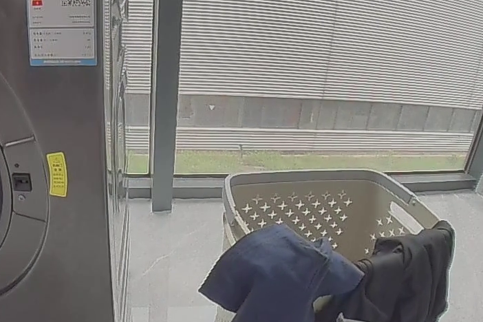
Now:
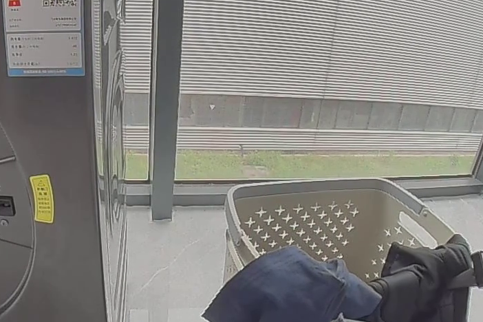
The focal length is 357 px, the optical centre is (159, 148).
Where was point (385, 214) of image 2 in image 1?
[377, 204]
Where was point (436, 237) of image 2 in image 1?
[422, 223]
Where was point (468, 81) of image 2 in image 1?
[465, 81]
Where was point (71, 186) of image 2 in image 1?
[82, 165]
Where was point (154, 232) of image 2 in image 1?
[155, 222]
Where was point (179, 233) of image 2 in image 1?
[178, 223]
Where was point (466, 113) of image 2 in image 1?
[464, 114]
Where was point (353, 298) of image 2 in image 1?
[336, 273]
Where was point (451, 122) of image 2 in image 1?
[450, 122]
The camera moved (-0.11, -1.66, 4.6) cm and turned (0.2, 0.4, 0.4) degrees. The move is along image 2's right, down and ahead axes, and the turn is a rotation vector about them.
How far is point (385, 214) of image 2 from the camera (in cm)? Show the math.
In image 1: (377, 204)
Lens distortion: too large to triangulate
Depth by eye ≈ 65.7 cm
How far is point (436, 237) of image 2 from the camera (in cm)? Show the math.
In image 1: (422, 223)
Lens distortion: too large to triangulate
Depth by eye ≈ 52.6 cm
